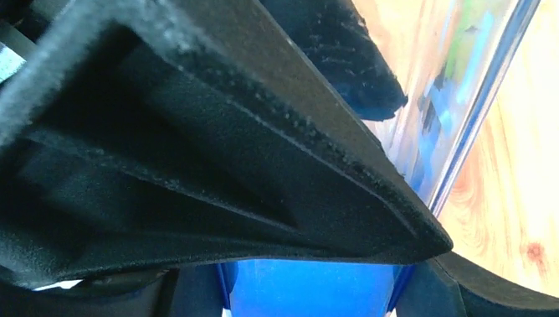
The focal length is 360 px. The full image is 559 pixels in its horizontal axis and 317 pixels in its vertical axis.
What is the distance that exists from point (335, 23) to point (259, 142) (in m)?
0.068

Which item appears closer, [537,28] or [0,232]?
[0,232]

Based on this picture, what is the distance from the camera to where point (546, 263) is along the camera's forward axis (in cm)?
26.4

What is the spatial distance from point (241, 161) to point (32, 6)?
0.180ft

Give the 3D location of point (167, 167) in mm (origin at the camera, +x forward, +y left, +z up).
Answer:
(64, 19, -2)

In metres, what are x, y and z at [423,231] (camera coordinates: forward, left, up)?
(0.073, -0.030, -0.015)

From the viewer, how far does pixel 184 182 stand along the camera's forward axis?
0.064 m

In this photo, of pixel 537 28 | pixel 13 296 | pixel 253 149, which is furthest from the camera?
pixel 537 28

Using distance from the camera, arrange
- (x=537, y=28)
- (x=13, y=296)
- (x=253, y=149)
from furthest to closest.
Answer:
1. (x=537, y=28)
2. (x=253, y=149)
3. (x=13, y=296)

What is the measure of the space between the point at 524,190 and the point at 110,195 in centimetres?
30.2

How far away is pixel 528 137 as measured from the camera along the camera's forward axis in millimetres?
262

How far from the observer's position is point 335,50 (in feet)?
0.387

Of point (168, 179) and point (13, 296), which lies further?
point (168, 179)

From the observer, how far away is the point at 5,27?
0.249ft

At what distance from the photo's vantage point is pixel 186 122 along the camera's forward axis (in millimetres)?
61

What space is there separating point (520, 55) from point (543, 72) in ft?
0.069

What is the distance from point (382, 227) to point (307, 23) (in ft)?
0.233

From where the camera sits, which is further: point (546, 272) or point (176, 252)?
point (546, 272)

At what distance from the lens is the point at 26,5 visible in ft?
0.256

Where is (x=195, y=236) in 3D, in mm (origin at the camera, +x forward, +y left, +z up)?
(76, 17, -16)

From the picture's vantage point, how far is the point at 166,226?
7.5 centimetres

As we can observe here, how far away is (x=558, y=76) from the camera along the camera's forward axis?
0.795 ft

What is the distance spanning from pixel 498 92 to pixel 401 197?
263mm
